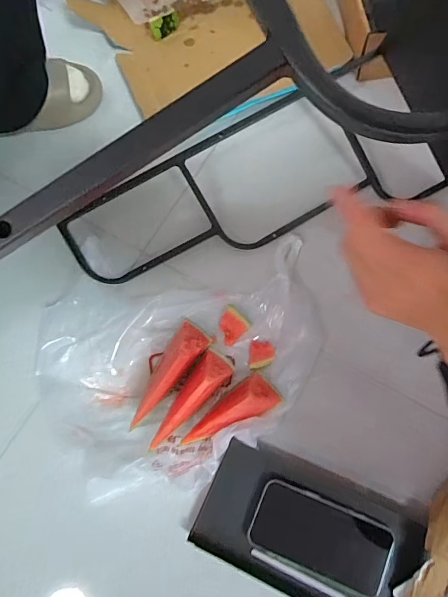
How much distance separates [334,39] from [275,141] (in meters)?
0.204

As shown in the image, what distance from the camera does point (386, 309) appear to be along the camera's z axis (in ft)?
1.019

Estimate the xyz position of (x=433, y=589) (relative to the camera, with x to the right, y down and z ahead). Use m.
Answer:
(0.231, 0.321, 0.415)

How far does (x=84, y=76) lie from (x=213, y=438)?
58.5cm

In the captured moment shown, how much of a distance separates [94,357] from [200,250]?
20.7 cm

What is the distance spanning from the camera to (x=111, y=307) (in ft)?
1.884

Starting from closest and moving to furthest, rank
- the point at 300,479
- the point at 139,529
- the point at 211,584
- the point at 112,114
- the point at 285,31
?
the point at 285,31, the point at 300,479, the point at 211,584, the point at 112,114, the point at 139,529

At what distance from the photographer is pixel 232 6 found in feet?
2.385

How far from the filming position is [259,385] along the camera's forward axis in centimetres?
50.0

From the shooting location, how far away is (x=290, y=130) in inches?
25.63

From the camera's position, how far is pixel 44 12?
0.758 metres

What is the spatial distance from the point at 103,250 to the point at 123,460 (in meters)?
0.286

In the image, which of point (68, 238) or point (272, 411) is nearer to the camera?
point (272, 411)

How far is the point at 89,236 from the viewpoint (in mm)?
602

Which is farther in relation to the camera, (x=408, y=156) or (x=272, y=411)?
(x=408, y=156)

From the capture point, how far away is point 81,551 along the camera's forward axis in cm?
74.1

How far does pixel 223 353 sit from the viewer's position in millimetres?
547

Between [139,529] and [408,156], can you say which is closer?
[408,156]

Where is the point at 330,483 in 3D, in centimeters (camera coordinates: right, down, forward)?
(13.3, 23.1, 48.7)

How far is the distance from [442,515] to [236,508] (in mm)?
254

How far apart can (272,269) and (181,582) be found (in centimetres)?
51.4

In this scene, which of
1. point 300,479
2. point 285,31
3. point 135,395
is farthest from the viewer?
point 135,395

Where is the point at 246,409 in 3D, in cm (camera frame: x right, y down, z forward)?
(2.7, 12.7, 45.6)
